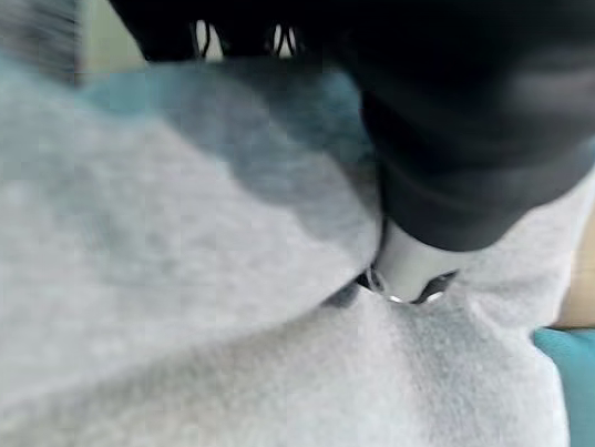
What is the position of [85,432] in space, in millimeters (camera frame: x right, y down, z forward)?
(-46, 46, 72)

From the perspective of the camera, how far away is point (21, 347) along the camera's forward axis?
66mm

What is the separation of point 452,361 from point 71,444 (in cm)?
10.4

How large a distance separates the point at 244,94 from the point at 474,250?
6.8cm

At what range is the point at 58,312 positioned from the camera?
69 millimetres

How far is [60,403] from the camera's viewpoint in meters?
0.072

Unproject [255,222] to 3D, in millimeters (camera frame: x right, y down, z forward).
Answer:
(-10, 0, 85)

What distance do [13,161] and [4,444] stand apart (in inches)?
2.29

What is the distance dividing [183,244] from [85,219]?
0.068ft

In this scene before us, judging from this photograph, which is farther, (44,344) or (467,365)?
(467,365)

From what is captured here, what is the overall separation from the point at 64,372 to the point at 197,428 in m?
0.034

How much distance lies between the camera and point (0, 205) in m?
0.071

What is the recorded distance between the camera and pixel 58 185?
0.076 meters

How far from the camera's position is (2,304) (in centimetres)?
6.6

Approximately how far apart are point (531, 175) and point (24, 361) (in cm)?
10.2

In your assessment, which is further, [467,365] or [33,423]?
[467,365]

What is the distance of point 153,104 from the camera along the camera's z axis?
0.085 m

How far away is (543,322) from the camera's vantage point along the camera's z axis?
113 millimetres

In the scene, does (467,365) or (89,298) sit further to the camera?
(467,365)

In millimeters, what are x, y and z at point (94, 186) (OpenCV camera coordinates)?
(-45, -8, 77)

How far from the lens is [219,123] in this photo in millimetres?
90
